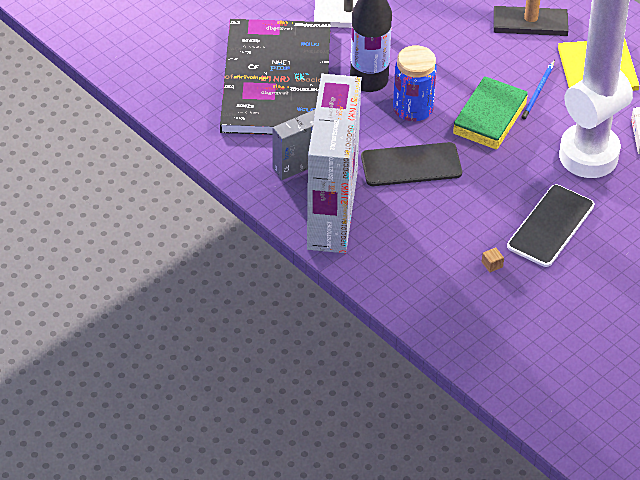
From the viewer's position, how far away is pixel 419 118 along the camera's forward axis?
3088mm

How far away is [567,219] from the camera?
296.2cm

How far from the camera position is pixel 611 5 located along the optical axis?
2793 mm

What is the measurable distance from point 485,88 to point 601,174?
23.1cm

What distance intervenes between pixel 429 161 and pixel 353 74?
0.662 ft

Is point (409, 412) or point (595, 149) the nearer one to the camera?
point (595, 149)

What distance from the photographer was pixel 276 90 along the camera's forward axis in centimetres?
311.3

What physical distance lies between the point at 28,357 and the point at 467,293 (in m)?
1.115

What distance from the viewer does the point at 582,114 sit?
2944 mm

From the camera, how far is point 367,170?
3020 millimetres

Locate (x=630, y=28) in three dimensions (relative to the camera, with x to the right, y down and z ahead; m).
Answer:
(0.495, -0.337, 3.240)

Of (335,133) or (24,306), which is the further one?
(24,306)

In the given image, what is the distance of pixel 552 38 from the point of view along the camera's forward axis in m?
3.223

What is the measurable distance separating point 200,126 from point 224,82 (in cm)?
8.6

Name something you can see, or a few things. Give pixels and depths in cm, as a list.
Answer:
- box (333,163): 278.4 cm
- book (272,73): 313.7 cm

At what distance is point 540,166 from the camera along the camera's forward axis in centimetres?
304.1

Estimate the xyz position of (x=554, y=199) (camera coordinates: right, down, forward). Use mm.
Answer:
(344, -59, 2987)

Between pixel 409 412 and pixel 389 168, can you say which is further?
pixel 409 412
